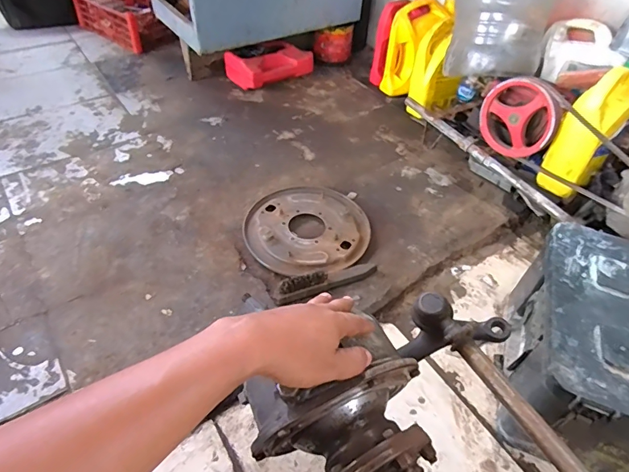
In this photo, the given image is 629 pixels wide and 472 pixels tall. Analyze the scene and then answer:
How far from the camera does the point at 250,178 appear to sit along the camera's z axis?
1.156 meters

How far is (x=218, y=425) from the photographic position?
714mm

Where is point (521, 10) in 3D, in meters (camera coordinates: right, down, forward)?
(0.486, -0.530, 0.997)

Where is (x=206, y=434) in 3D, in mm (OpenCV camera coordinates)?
(-180, 329, 701)

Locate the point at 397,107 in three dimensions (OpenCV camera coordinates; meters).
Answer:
(0.274, -0.429, 1.407)

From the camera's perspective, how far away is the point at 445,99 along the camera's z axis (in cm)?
132.5

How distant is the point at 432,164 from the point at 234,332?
3.381 feet

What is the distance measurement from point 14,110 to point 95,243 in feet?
1.993

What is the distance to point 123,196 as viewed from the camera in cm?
104.5

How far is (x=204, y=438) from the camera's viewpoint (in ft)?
2.285

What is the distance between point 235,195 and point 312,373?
818 mm

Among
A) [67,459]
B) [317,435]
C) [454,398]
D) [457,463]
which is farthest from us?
[454,398]

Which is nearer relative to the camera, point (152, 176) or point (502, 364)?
point (502, 364)

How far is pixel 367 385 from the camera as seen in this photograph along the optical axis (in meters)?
0.401

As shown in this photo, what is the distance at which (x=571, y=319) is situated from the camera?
66.6cm

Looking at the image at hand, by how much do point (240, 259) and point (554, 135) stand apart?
77.5cm

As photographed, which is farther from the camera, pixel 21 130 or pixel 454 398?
pixel 21 130

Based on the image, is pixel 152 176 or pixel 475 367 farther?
pixel 152 176

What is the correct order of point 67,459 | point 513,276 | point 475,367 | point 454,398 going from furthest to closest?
point 513,276 > point 454,398 > point 475,367 > point 67,459

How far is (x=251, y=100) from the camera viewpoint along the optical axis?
54.71 inches

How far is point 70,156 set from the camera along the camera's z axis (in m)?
1.110

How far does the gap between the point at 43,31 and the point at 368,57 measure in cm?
117.0

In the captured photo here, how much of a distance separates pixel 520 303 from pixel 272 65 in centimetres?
100.9
